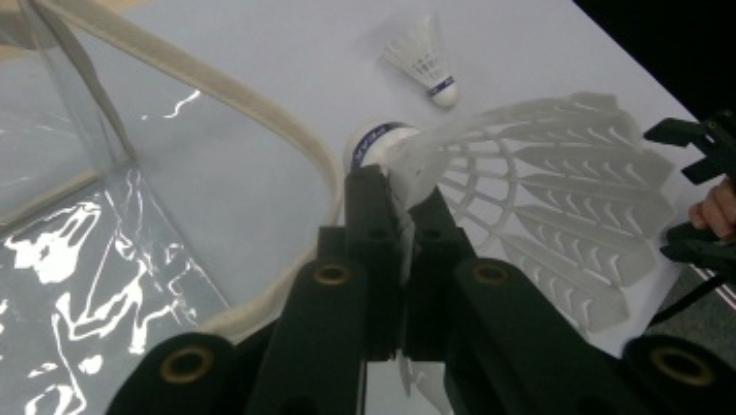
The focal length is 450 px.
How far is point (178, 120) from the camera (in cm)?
35.7
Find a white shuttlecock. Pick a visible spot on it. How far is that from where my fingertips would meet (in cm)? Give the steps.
Where the fingertips would meet: pixel (380, 205), depth ~ 11.4 cm
White shuttlecock: pixel (413, 52), depth ~ 39.3 cm
Ahead = object depth - fingertip depth = 39.3 - 11.4 = 27.9 cm
Right of the fingertips ~ 5.3 cm
Down from the fingertips ~ -11.6 cm
Total distance = sqrt(ahead**2 + right**2 + down**2) = sqrt(27.9**2 + 5.3**2 + (-11.6)**2) = 30.7 cm
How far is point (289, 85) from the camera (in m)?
0.40
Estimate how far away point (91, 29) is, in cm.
15.6
